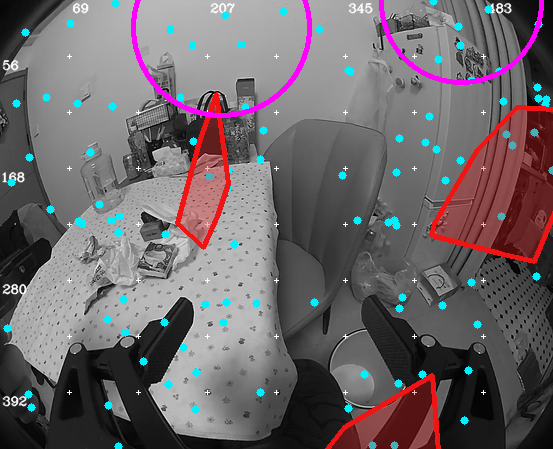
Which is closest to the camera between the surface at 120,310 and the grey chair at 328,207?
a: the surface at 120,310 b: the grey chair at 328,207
a
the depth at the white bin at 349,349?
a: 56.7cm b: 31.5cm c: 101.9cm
a
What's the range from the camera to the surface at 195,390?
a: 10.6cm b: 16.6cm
b
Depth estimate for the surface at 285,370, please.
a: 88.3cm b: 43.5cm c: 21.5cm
c
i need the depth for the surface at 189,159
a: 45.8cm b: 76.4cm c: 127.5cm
b
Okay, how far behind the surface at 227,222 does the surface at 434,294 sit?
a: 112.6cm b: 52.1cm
b
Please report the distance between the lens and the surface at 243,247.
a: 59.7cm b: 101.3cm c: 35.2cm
c
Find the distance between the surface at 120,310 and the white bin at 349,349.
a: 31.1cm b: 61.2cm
b
